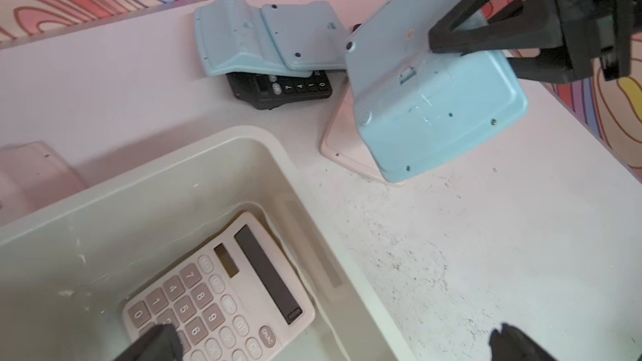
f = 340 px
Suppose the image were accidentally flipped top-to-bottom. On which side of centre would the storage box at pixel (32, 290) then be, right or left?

Left

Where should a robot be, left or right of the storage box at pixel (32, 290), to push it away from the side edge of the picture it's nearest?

Left

